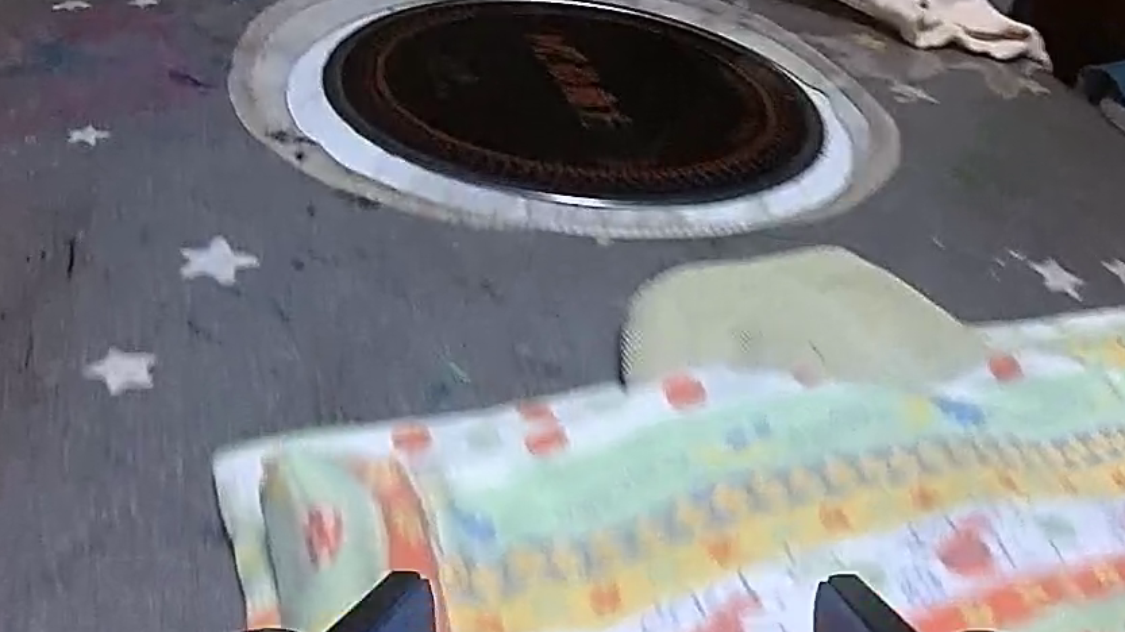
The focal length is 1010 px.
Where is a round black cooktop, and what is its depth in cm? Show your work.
Position in the image: (565, 99)
Endpoints: (328, 68), (823, 134)
Size in the image = √((823 - 328)² + (134 - 68)²) = 499 px
Physical size ≈ 23.4 cm
Distance = focal length × physical size / size in the image = 1010 × 23.4 / 499 = 47.4 cm
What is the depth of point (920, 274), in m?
0.362
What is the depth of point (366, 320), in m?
0.290
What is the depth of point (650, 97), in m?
0.463
